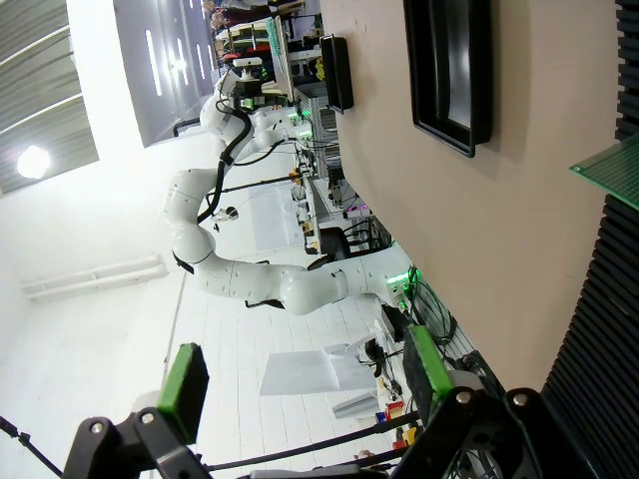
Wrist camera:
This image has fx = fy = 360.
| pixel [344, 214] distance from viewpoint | 324 cm. |
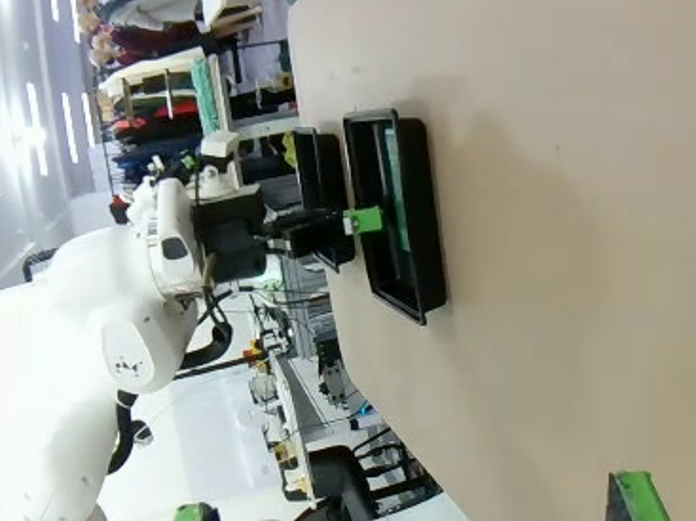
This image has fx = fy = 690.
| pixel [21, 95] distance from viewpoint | 625 cm. |
